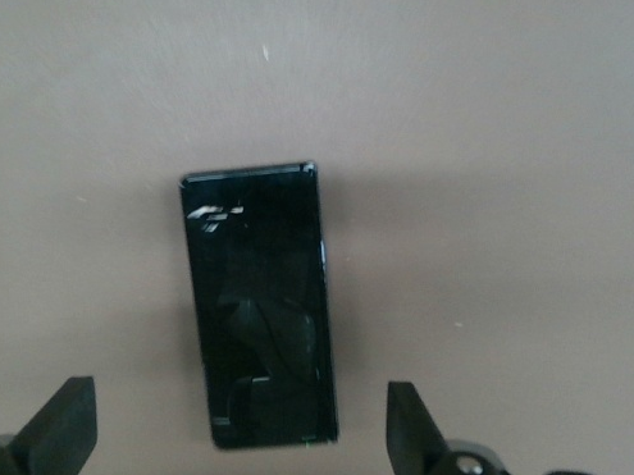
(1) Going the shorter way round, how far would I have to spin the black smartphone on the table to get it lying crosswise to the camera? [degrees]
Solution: 86 deg
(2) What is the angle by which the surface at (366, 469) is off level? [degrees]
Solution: 0 deg
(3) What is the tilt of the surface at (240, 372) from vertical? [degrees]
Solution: 89 deg
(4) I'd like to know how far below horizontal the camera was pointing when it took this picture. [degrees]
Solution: 77 deg
